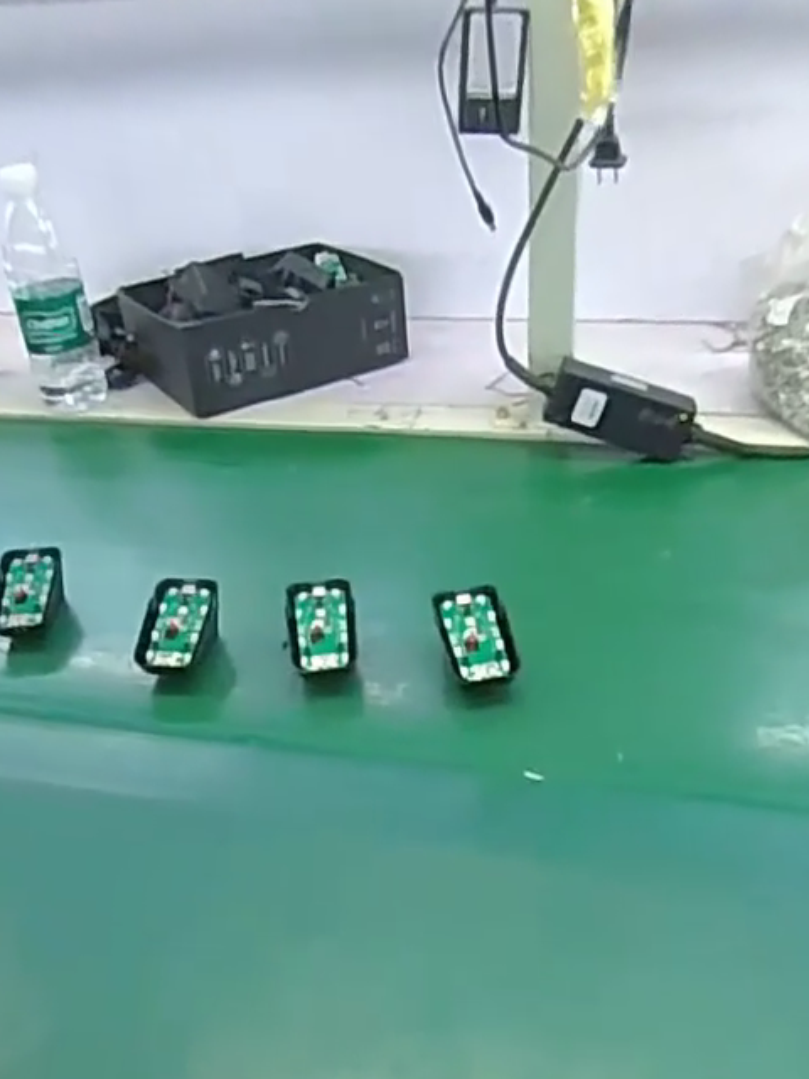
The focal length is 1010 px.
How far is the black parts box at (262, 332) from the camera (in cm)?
101.8
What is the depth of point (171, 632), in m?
0.640
